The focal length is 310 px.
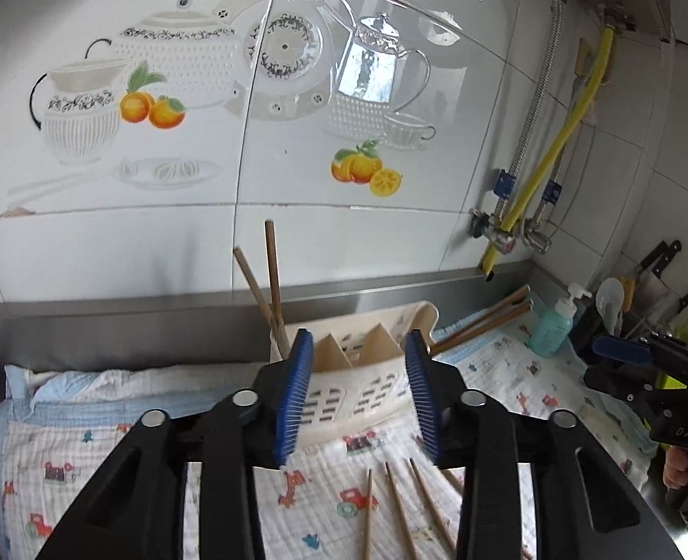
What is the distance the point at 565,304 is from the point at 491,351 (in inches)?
7.22

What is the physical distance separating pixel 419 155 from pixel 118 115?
34.6cm

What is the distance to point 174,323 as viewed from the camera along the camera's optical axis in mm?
321

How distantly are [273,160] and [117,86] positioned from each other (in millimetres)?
180

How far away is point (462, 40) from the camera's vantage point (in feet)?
0.945

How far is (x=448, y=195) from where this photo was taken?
430 mm

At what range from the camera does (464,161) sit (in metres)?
0.405

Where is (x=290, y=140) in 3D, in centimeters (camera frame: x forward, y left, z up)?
(29.1, 5.5, 13.9)

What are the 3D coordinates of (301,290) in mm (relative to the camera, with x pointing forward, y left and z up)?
(398, 53, -13)

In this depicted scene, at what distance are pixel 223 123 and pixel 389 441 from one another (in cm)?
39.6

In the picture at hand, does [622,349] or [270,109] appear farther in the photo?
[270,109]

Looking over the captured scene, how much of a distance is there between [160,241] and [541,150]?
24.52 inches

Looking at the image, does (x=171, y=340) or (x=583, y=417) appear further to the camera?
(x=583, y=417)

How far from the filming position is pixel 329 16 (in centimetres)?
22.6

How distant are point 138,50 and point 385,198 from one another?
0.330 meters

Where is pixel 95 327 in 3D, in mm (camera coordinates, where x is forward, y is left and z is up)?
(275, 285, -60)

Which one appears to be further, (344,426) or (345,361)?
(344,426)

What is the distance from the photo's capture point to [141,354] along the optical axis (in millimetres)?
320

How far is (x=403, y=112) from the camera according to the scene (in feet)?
1.061

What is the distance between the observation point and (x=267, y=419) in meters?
0.080

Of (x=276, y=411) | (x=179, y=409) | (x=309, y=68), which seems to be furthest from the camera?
(x=179, y=409)

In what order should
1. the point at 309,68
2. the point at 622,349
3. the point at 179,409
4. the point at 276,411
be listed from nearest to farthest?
the point at 276,411 < the point at 622,349 < the point at 309,68 < the point at 179,409

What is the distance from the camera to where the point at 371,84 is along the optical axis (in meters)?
0.288
